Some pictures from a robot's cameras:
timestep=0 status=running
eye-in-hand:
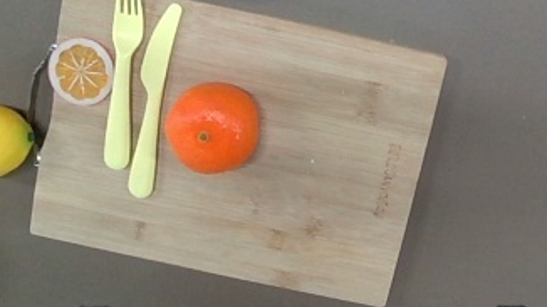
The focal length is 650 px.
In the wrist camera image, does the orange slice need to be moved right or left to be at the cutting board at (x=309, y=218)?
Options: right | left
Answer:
right
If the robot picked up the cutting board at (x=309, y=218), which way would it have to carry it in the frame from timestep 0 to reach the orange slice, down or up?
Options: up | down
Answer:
up
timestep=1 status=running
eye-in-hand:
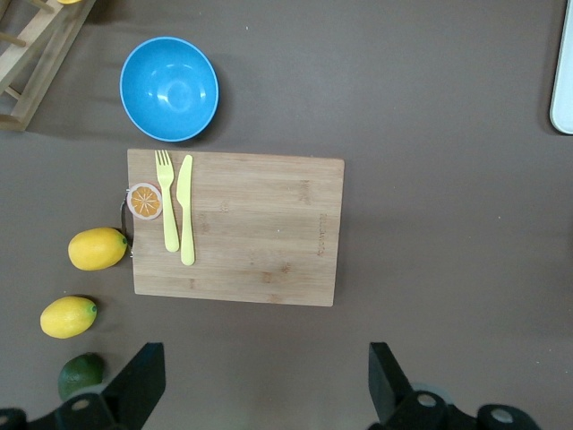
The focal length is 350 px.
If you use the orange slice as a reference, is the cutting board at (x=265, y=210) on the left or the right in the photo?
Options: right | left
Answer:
right
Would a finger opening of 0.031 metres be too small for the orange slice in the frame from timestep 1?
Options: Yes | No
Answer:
Yes
